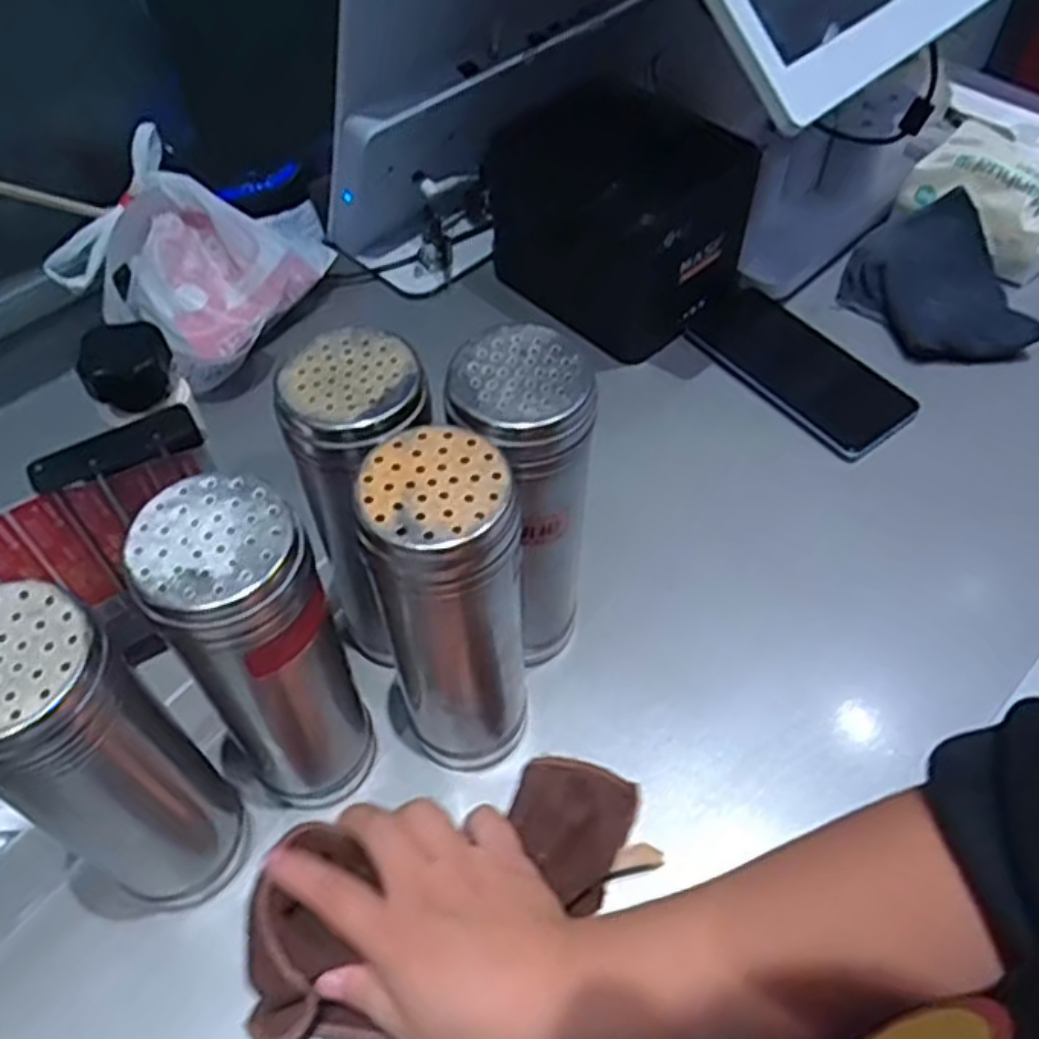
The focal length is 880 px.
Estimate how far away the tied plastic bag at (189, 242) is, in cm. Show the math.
Opposite edges: (135, 127), (323, 278)
Real span ≈ 17.5 cm
Apparent span = √((323 − 135)² + (278 − 127)²) = 241 px
Depth = focal length × real span / apparent span = 880 × 17.5 / 241 = 63.9 cm
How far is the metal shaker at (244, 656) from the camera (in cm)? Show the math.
Opposite edges: (165, 489), (364, 780)
Real span ≈ 15.6 cm
Apparent span = √((364 − 165)² + (780 − 489)²) = 353 px
Depth = focal length × real span / apparent span = 880 × 15.6 / 353 = 38.9 cm
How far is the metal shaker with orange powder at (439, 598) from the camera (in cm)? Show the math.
Opposite edges: (420, 427), (487, 767)
Real span ≈ 16.0 cm
Apparent span = √((487 − 420)² + (767 − 427)²) = 347 px
Depth = focal length × real span / apparent span = 880 × 16.0 / 347 = 40.6 cm
